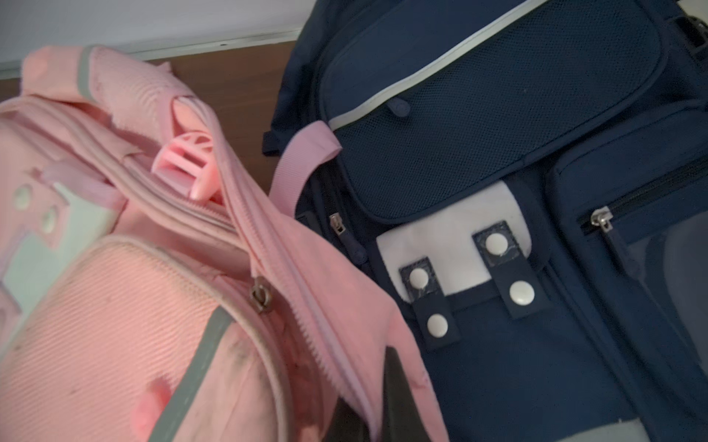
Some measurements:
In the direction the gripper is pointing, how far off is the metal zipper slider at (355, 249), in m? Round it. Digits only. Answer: 0.11
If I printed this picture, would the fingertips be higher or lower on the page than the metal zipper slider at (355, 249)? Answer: Lower
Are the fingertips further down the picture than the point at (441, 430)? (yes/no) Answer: No
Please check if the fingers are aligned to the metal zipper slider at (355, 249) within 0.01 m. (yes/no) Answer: No
